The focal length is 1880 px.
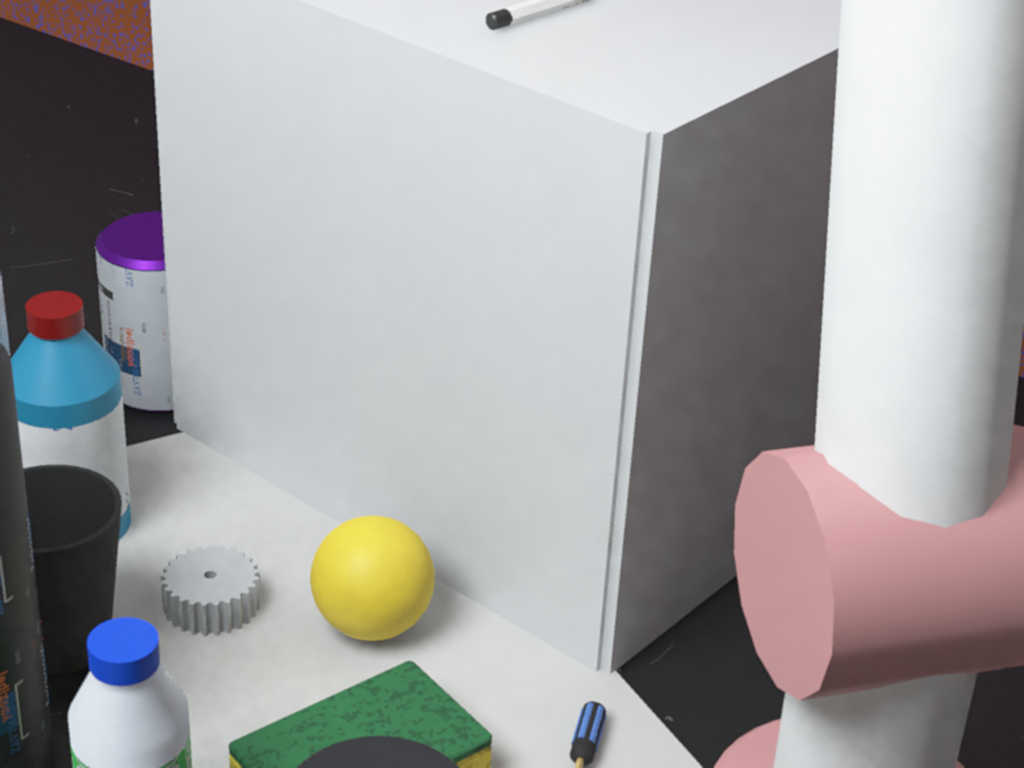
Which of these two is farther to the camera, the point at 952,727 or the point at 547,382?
the point at 547,382

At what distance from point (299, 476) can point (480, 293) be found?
222 mm

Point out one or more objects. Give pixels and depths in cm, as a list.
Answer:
- screwdriver (587, 733): 94.4 cm
- ball (372, 577): 97.5 cm

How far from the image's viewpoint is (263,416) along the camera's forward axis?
111.3 centimetres

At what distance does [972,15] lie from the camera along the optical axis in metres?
0.676

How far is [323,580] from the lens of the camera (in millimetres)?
985

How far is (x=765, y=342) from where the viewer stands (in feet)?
3.261

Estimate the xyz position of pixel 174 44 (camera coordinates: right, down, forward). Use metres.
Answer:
(-0.185, -0.186, 1.033)

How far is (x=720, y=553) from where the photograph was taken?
105.2cm

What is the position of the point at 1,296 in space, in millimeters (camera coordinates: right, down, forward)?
(-281, -48, 1034)

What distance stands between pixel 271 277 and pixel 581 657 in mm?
273

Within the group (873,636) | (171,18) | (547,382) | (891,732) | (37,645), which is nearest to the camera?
(873,636)

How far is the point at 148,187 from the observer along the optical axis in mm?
1466

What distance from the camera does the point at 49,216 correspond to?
141.7cm

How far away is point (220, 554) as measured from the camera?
1.039 metres

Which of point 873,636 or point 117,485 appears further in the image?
point 117,485

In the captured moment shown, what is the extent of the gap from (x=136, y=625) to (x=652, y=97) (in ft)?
1.093

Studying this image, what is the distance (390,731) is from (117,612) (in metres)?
0.196
